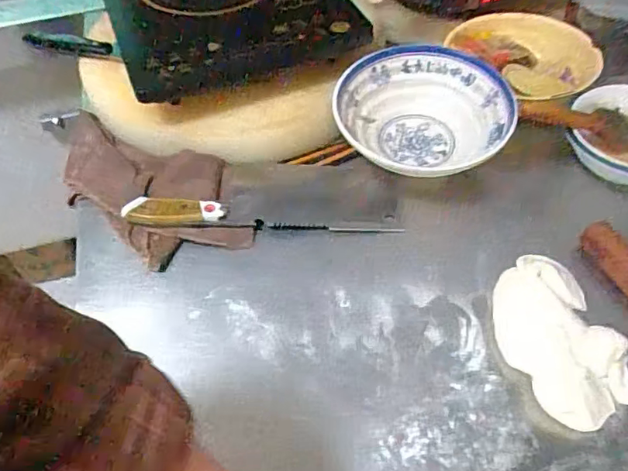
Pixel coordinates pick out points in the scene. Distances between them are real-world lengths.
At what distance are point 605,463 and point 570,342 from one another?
102 millimetres

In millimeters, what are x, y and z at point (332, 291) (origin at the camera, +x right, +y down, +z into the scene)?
(19, 57, 561)

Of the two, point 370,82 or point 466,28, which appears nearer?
point 370,82

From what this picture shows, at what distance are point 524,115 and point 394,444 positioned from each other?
39.6 centimetres

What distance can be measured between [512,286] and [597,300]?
0.083 m

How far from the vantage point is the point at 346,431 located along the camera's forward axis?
1.548ft

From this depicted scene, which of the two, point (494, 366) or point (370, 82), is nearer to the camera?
point (494, 366)

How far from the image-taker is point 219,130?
66.1 cm

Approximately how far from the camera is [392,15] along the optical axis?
891 millimetres

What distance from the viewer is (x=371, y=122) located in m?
0.682

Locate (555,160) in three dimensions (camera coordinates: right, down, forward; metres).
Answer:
(0.272, -0.084, 0.618)

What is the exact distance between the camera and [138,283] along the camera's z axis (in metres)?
0.573

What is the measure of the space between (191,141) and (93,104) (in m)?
0.160

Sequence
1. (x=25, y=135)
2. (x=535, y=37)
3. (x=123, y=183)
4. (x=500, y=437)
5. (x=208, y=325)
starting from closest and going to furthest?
(x=500, y=437), (x=208, y=325), (x=123, y=183), (x=535, y=37), (x=25, y=135)

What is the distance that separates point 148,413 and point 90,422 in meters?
0.028

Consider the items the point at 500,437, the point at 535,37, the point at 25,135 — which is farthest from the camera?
the point at 25,135

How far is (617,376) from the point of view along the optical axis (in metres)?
0.485

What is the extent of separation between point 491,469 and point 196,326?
0.295 meters

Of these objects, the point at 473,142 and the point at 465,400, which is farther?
the point at 473,142

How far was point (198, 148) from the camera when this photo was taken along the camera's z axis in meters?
0.668

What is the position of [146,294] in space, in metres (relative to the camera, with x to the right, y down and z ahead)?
(-0.172, 0.061, 0.566)

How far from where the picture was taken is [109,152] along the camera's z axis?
0.663m

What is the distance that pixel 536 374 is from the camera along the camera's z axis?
488 mm
